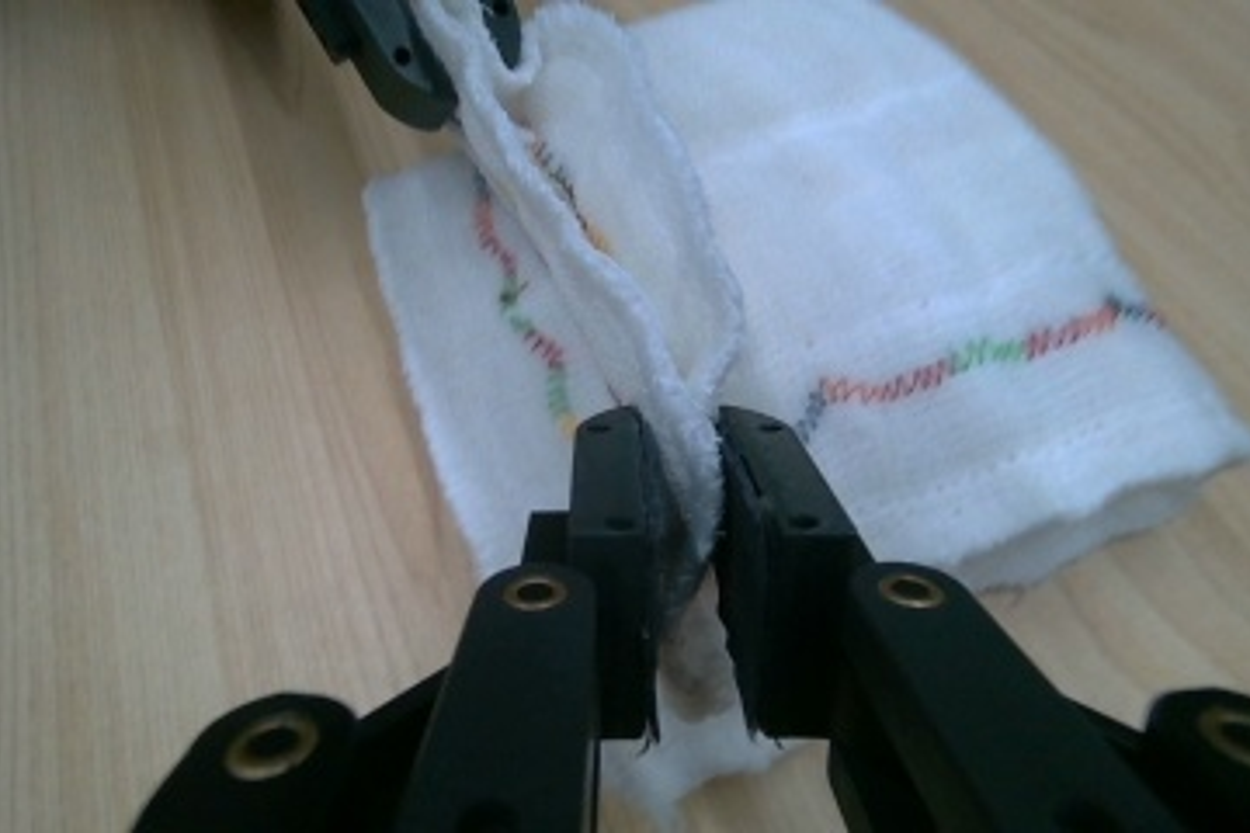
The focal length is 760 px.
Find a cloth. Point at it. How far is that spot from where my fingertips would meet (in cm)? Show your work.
Where the fingertips would meet: at (676, 460), depth ≈ 11.2 cm
Cloth: at (782, 144), depth ≈ 15.4 cm
Ahead = object depth - fingertip depth = 15.4 - 11.2 = 4.2 cm
Right of the fingertips ≈ 2.5 cm
Down from the fingertips ≈ -6.2 cm
Straight-line distance = √(ahead² + right² + down²) = √(4.2² + 2.5² + (-6.2)²) = 7.9 cm
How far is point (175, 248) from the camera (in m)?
0.180
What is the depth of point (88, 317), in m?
0.170
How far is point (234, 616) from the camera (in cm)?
13.7
